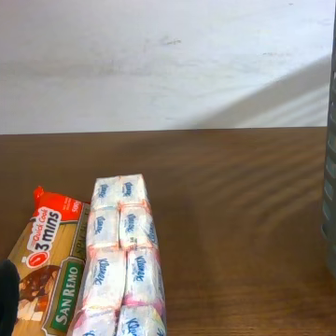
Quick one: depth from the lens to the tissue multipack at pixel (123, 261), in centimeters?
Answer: The depth is 23.8 centimeters.
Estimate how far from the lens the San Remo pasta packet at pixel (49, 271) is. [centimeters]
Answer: The camera is 28.1 centimeters from the San Remo pasta packet at pixel (49, 271).
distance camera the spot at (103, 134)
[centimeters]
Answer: Approximately 62.9 centimeters.
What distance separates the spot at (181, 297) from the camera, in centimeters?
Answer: Roughly 28.4 centimeters from the viewpoint.
